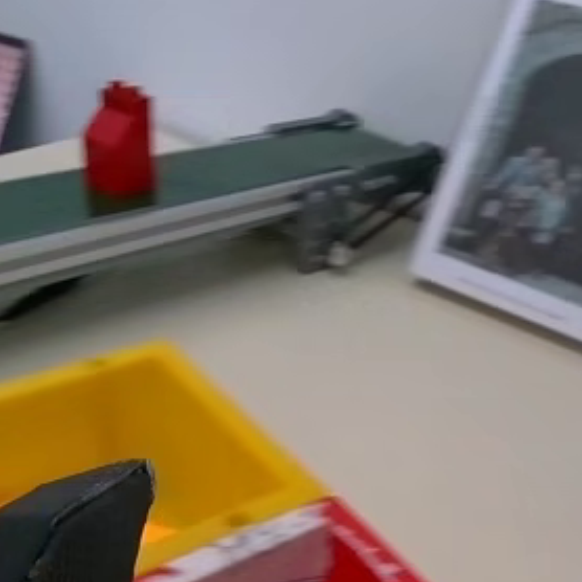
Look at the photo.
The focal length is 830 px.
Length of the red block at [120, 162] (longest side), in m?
approx. 0.067m
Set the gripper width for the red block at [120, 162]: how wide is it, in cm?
approx. 4.0cm
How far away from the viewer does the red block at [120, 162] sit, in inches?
approx. 20.0in
